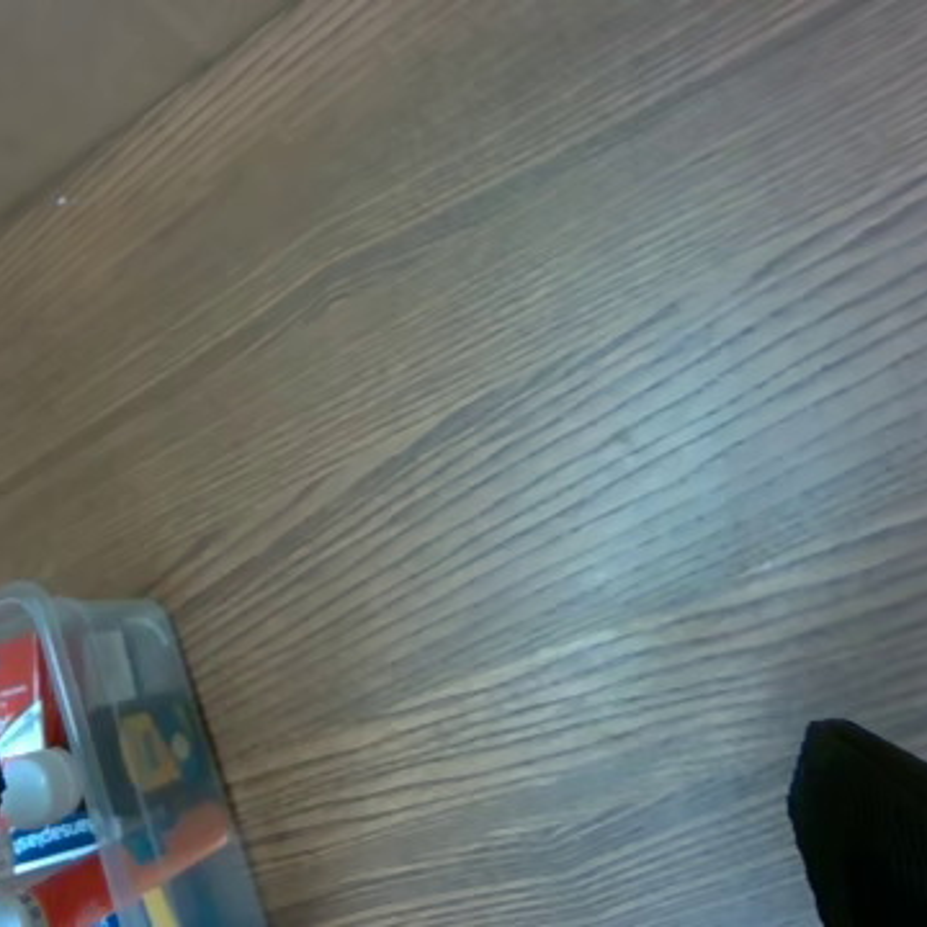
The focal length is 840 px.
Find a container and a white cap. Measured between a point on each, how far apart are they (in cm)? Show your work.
Container: pixel (153, 814), depth ≈ 38.8 cm
White cap: pixel (39, 773), depth ≈ 38.3 cm
Offset across the image ≈ 5.5 cm
Depth offset = 38.8 - 38.3 = 0.5 cm
Straight-line distance = √(offset across the image² + depth offset²) = √(5.5² + 0.5²) = 5.5 cm
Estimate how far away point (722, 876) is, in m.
0.345
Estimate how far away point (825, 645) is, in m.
0.338
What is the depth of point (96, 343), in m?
0.507
